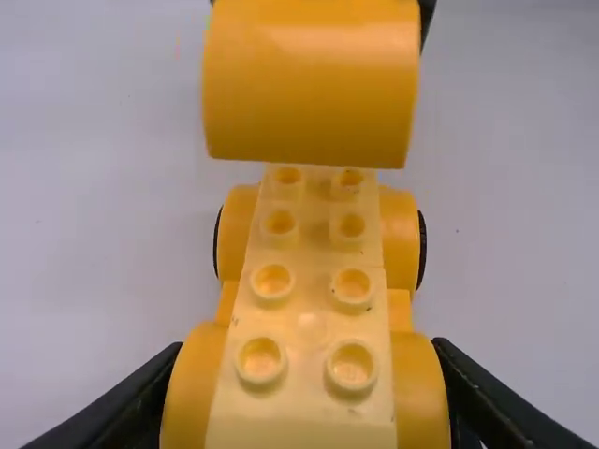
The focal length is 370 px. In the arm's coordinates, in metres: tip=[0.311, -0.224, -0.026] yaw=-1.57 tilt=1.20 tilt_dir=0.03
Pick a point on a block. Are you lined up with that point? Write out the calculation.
Block: at (309, 84)
Going straight down, the gripper lands at: (309, 360)
Offset right in the picture ≈ 0.005 m
Offset up in the picture ≈ 0.014 m
Picture right, in the arm's axes = (cos(yaw), sin(yaw)) = (cos(-1.57), sin(-1.57)) = (0.001, -1.000)
Picture up, in the arm's axes = (-sin(yaw), cos(yaw)) = (1.000, 0.001)
Move = offset right · picture right + offset up · picture up = 0.005 · (0.001, -1.000) + 0.014 · (1.000, 0.001) = (0.014, -0.005) m
Goal = tip + move = (0.311, -0.224) + (0.014, -0.005) = (0.325, -0.229) m
Length of the move = √(0.014² + (-0.005)²) = 0.015 m
Lined up (within 0.02 m)? 0.015 < 0.02, so yes
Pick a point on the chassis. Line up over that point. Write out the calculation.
Chassis: at (309, 319)
Going straight down, the gripper lands at: (309, 360)
Offset right in the picture ≈ 0.001 m
Offset up in the picture ≈ -0.002 m
Picture right, in the arm's axes = (cos(yaw), sin(yaw)) = (cos(-1.57), sin(-1.57)) = (0.001, -1.000)
Picture up, in the arm's axes = (-sin(yaw), cos(yaw)) = (1.000, 0.001)
Move = offset right · picture right + offset up · picture up = 0.001 · (0.001, -1.000) + (-0.002) · (1.000, 0.001) = (-0.002, -0.001) m
Goal = tip + move = (0.311, -0.224) + (-0.002, -0.001) = (0.309, -0.225) m
Length of the move = √((-0.002)² + (-0.001)²) = 0.002 m
Lined up before moving (within 0.02 m)? 0.002 < 0.02, so yes
